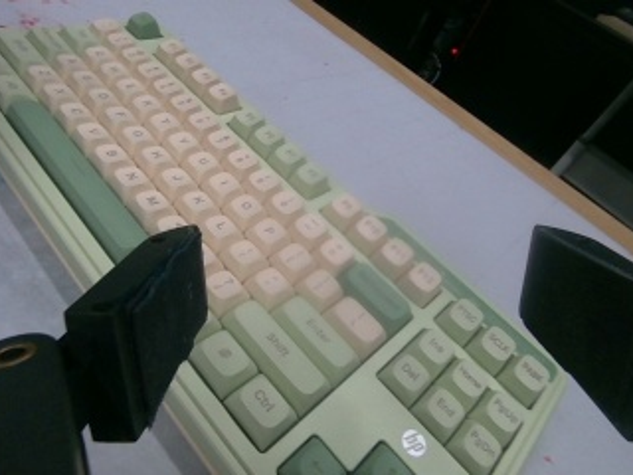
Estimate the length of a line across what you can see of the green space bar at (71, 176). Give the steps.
Physical span ≈ 1.8 cm
Edges: (58, 187), (89, 163)
Span in the image = √((89 - 58)² + (187 - 163)²) = 39 px
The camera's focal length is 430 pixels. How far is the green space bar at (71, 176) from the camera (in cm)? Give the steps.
Depth = focal length × physical span / span in the image = 430 × 1.8 / 39 = 19.8 cm
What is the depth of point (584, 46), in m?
1.441
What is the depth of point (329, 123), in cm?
36.7
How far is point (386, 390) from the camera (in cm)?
17.9
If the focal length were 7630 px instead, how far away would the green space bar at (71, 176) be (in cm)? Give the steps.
Depth = focal length × physical span / span in the image = 7630 × 1.8 / 39 = 352.2 cm
